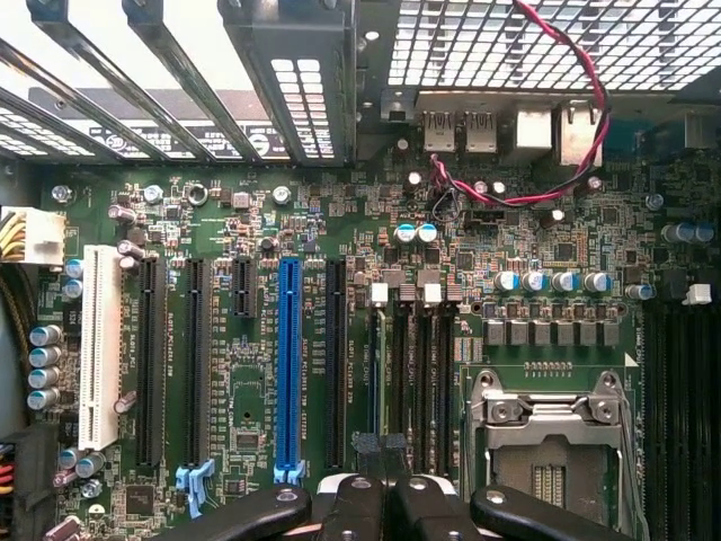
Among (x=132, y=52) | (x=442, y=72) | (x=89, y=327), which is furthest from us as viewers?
(x=89, y=327)

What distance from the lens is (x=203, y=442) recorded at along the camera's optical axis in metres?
0.193

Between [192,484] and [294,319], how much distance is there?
0.262 ft

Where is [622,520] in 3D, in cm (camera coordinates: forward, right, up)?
(19.5, 11.7, -10.9)

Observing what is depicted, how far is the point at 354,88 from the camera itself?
12.5 centimetres

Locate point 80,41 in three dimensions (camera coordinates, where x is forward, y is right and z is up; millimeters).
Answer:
(102, -65, 55)

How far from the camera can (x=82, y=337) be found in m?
0.184

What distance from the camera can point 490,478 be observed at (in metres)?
0.194

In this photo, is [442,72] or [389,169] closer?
[442,72]

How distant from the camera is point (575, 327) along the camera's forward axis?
0.649 ft

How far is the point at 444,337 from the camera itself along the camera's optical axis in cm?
19.7

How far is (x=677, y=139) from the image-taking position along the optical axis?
184mm

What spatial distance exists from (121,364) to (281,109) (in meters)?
0.137

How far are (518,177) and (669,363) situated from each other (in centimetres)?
10.8

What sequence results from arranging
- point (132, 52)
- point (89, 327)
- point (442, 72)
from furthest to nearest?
point (89, 327) → point (442, 72) → point (132, 52)

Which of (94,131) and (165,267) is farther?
(165,267)

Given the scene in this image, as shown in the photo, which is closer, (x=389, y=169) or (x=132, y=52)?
(x=132, y=52)

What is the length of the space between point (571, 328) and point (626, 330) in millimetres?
30

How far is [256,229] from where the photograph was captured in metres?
0.201

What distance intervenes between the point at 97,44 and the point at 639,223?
0.217m

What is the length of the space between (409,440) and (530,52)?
0.158 meters

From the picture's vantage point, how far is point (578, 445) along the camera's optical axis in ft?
0.643

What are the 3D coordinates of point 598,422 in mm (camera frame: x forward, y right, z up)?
(195, 106, -65)
